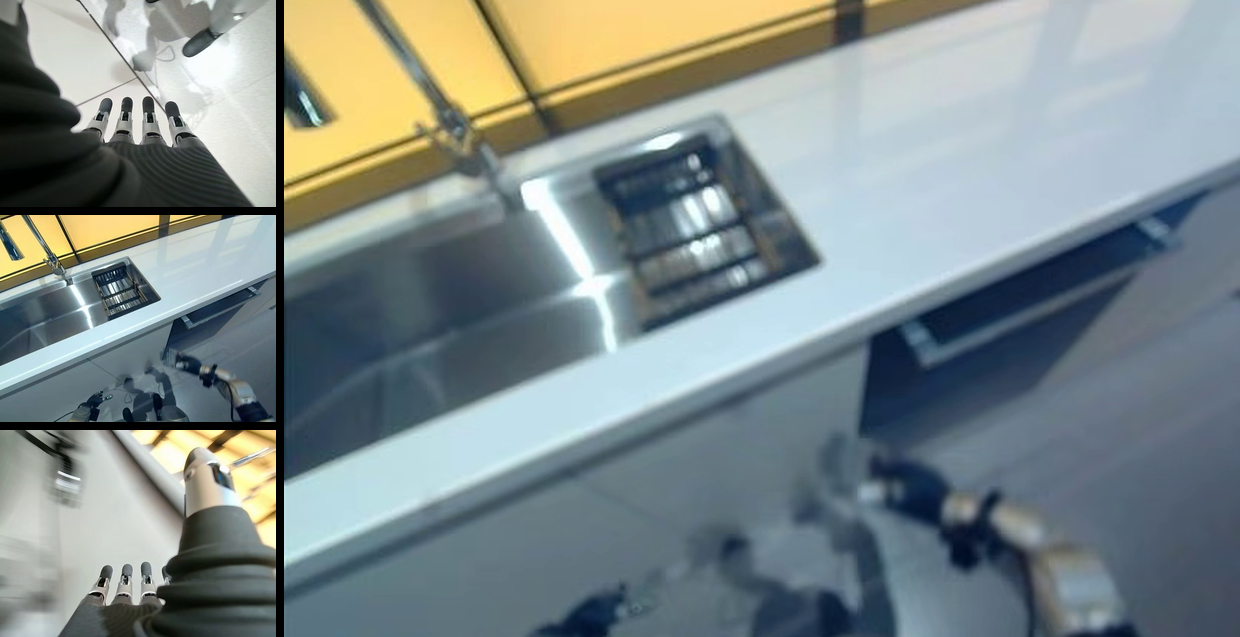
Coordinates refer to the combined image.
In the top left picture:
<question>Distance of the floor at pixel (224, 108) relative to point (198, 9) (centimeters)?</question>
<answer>Looks like 40.1cm.</answer>
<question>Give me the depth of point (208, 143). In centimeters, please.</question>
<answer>Its depth is about 59.7cm.</answer>
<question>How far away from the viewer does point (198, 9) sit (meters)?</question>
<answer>I'd estimate 0.467m.</answer>
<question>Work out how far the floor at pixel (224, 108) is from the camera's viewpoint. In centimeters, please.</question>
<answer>Roughly 54.0cm from the viewpoint.</answer>
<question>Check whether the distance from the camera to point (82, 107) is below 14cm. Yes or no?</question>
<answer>No</answer>
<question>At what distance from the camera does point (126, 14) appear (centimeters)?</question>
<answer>Maybe 54.4cm.</answer>
